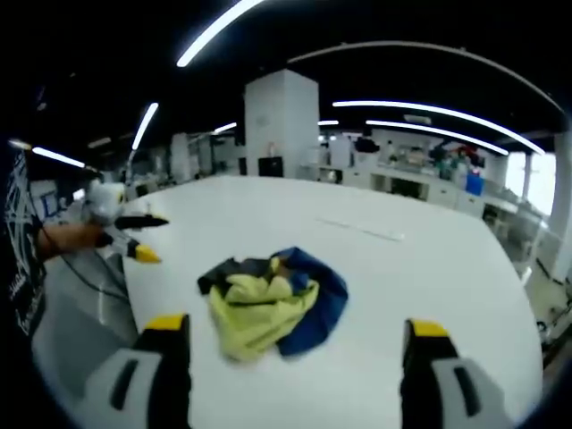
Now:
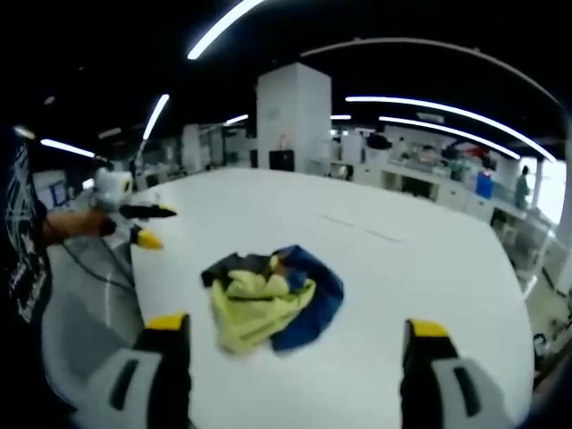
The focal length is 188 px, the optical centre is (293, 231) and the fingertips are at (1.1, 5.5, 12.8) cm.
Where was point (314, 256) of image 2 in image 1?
[314, 257]
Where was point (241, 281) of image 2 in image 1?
[242, 286]
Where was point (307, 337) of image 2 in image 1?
[315, 340]
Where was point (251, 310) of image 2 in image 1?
[254, 315]
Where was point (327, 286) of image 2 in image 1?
[330, 286]
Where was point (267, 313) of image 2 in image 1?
[271, 317]
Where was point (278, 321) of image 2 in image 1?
[283, 325]
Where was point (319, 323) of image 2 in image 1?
[326, 325]
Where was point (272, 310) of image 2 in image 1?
[275, 314]
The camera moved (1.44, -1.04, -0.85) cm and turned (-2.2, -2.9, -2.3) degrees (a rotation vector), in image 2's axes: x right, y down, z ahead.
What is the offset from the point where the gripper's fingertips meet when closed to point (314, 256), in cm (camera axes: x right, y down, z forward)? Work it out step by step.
In image 1: (314, 257)
Lens distortion: small
Corrected for the turn = (314, 257) rotated by (2.2, 2.9, 2.3) degrees = (323, 251)
Disparity in x = 323 - 314 = 9 px, too small to triangulate
Estimated depth ≈ 33.5 cm
Right of the camera = (x - centre x) × depth / focal length = (314 - 293) × 33.5 / 188 = 3.7 cm
Down from the camera = (y - centre y) × depth / focal length = (256 - 231) × 33.5 / 188 = 4.5 cm
From the fingertips = (right, down, depth) - fingertips = (3.7, 4.5, 33.5) - (1.1, 5.5, 12.8) = (2.6, -1.0, 20.7) cm
Between the fingers? no
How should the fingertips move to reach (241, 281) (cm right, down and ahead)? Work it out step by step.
In image 1: (242, 286)
Lens distortion: too large to triangulate
Estimated depth ≈ 26.7 cm
Right of the camera ≈ -7.7 cm
Down from the camera ≈ 7.5 cm
From the fingertips = (right, down, depth) - fingertips = (-7.7, 7.5, 26.7) - (1.1, 5.5, 12.8) = (-8.8, 2.0, 13.9) cm
Between the fingers? no
